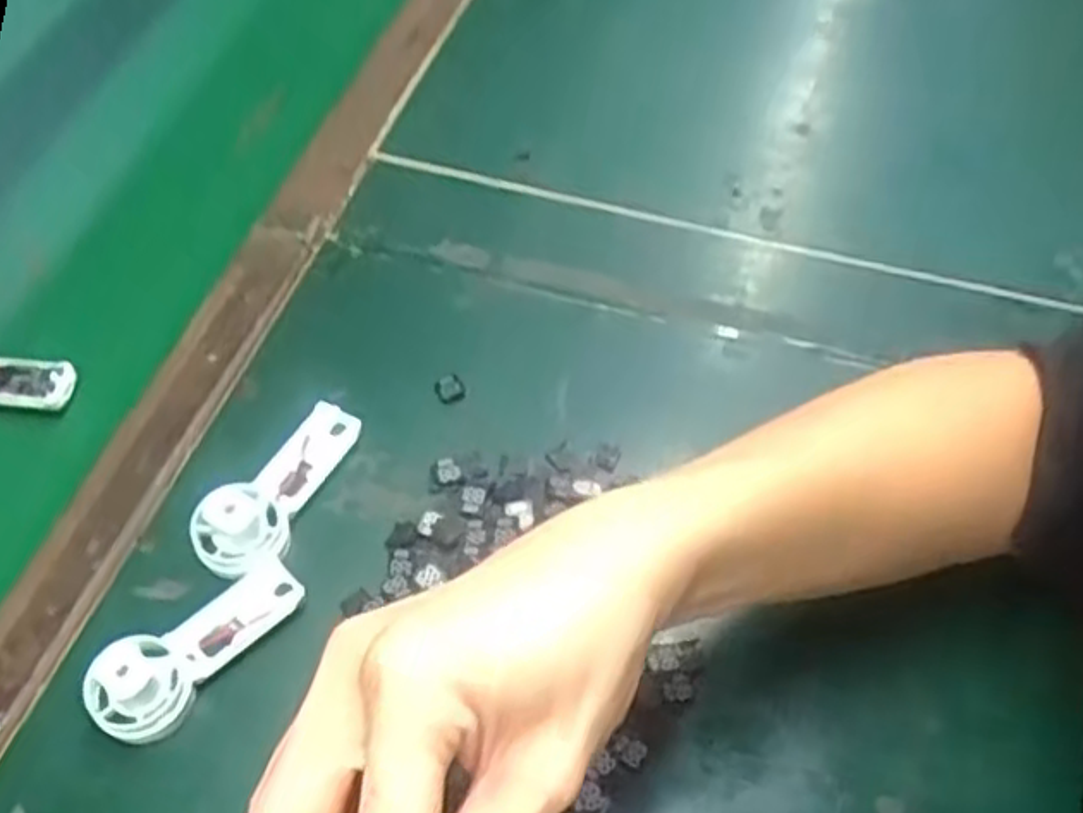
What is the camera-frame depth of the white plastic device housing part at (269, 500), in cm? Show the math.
Edges: (196, 558), (361, 422)
Actual span across the view ≈ 9.4 cm
Span in pixels = √((361 - 196)² + (558 - 422)²) = 214 px
Focal length ≈ 1020 px
Distance = focal length × actual span / span in pixels = 1020 × 9.4 / 214 = 44.8 cm
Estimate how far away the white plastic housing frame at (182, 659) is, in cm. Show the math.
Edges: (97, 730), (277, 557)
Actual span across the view ≈ 10.0 cm
Span in pixels = √((277 - 97)² + (730 - 557)²) = 250 px
Distance = focal length × actual span / span in pixels = 1020 × 10.0 / 250 = 40.8 cm
